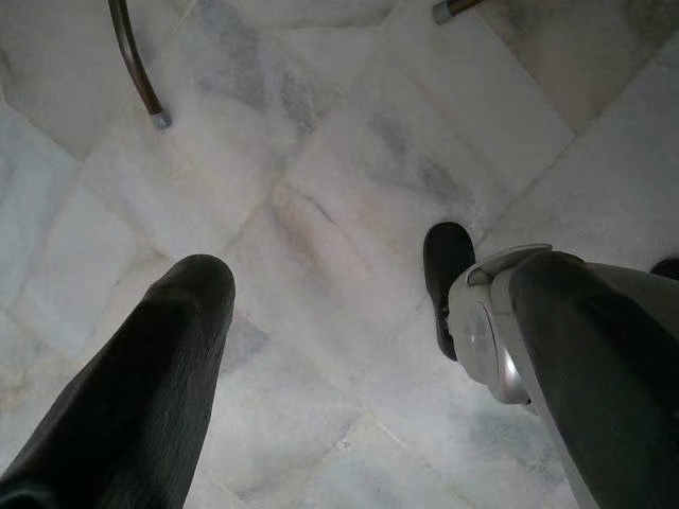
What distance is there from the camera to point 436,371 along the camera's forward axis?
0.610 meters

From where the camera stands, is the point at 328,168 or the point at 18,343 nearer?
the point at 328,168

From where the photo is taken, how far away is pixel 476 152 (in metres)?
0.586

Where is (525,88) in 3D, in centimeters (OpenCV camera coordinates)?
(24.3, -21.9, 57.4)

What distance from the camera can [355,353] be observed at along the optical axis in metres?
0.623

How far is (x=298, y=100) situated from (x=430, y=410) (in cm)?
47.8

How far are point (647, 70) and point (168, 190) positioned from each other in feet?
2.210

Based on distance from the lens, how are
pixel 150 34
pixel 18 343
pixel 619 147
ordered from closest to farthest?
pixel 619 147 → pixel 150 34 → pixel 18 343

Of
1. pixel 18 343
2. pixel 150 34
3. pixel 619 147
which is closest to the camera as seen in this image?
pixel 619 147

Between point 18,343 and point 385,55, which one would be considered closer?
point 385,55

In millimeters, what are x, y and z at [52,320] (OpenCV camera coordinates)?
(-459, 107, 678)

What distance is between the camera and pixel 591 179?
1.882 feet

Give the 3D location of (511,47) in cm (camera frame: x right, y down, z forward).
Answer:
(22.4, -27.4, 57.2)

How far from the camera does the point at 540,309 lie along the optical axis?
0.291 feet

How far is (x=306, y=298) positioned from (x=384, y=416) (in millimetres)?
204

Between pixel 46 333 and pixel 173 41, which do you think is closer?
pixel 173 41

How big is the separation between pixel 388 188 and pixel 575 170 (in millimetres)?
249

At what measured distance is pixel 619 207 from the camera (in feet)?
1.878

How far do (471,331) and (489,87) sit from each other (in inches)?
15.64

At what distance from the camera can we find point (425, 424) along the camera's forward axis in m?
0.617

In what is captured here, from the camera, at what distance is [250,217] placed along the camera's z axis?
629 millimetres

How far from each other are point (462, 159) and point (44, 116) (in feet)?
2.051

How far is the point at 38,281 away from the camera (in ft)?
2.218
